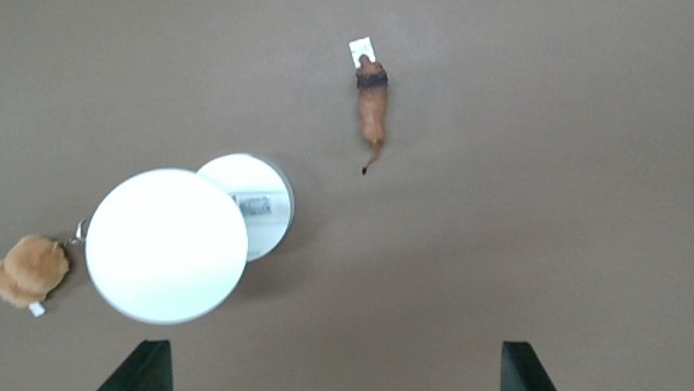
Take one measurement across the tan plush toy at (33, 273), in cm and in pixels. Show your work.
Actual size ≈ 5.8 cm
Edges: (10, 250), (49, 289)
Size in the image = √((49 − 10)² + (289 − 250)²) = 55 px
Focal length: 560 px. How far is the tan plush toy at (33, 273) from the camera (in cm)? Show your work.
Depth = focal length × actual size / size in the image = 560 × 5.8 / 55 = 59.1 cm
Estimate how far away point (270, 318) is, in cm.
64.6
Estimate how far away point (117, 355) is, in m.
0.643
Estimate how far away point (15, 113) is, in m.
0.634
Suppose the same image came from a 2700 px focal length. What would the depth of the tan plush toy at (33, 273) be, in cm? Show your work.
Depth = focal length × actual size / size in the image = 2700 × 5.8 / 55 = 284.7 cm
